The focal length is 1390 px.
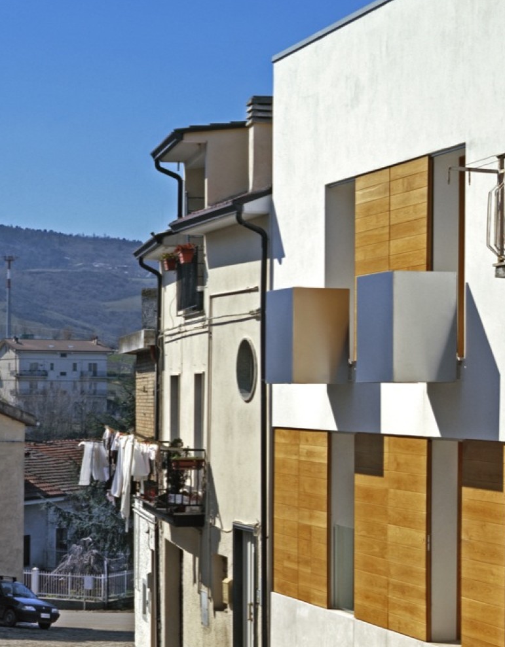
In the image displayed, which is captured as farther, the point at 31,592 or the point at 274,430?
the point at 31,592

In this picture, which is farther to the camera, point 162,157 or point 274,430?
point 162,157

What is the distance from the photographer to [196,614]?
2506 centimetres

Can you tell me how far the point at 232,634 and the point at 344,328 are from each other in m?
6.82

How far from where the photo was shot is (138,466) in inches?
1045

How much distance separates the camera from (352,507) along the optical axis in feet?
61.2

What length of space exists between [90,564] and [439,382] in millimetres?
44599

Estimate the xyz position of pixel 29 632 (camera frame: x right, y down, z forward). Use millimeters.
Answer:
(-6657, 9261, 41288)

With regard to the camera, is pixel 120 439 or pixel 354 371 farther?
pixel 120 439

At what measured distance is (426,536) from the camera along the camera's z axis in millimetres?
15695

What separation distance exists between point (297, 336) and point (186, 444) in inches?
341

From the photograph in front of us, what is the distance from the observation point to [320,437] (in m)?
18.9

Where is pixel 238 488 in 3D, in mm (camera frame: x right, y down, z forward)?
(-220, 2644, 22175)

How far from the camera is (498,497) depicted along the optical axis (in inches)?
549

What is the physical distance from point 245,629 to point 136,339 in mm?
9616

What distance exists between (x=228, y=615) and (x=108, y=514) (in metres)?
40.9

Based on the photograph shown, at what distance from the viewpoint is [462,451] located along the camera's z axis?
1509 cm

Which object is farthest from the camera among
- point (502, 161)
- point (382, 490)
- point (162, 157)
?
point (162, 157)

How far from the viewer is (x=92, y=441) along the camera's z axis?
32.3 metres

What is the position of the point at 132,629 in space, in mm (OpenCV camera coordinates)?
(-3875, 9888, 44679)

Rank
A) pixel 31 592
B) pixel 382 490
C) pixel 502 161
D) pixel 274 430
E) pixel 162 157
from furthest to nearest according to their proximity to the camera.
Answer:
1. pixel 31 592
2. pixel 162 157
3. pixel 274 430
4. pixel 382 490
5. pixel 502 161

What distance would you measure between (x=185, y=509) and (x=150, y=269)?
6.11 meters

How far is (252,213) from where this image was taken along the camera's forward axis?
2099 centimetres
